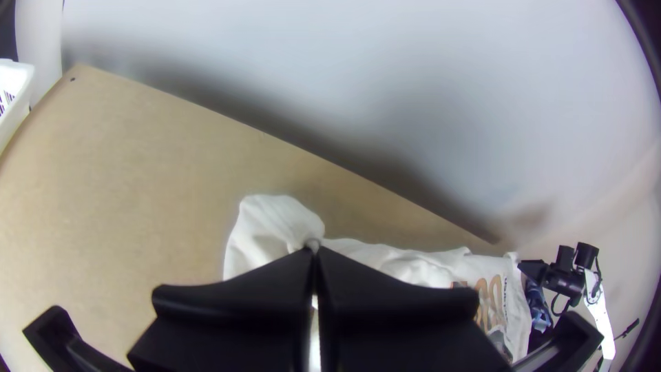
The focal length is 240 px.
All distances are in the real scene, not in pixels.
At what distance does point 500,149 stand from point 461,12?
0.299 metres

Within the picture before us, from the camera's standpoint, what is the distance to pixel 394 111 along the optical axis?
14.71 inches

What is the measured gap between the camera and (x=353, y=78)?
338 mm

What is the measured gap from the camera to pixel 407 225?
10.29 inches

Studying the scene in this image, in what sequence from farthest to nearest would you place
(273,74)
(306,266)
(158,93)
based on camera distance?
(273,74)
(158,93)
(306,266)

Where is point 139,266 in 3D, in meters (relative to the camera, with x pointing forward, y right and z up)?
(0.117, -0.112, -0.049)

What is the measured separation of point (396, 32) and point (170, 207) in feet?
1.104

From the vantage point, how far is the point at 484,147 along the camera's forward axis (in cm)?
38.9

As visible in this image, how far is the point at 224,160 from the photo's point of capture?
0.187 meters

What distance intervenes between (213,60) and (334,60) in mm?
203

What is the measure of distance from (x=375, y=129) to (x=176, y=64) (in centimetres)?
38.9

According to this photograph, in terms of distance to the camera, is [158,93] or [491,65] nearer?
[158,93]

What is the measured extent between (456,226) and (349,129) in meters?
0.252

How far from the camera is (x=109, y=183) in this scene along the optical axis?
0.418 feet

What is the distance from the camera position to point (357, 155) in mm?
475

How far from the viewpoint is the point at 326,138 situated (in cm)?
45.2

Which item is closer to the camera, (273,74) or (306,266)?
(306,266)

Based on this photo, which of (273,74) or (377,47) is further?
(273,74)

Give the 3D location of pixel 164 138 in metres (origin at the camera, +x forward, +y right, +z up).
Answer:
(0.167, -0.124, 0.043)

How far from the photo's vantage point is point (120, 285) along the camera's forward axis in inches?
4.11

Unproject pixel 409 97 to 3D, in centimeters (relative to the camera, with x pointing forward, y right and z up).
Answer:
(34.5, 15.5, 15.2)

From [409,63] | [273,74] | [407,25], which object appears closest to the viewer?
[407,25]

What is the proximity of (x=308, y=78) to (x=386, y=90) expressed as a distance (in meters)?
0.125
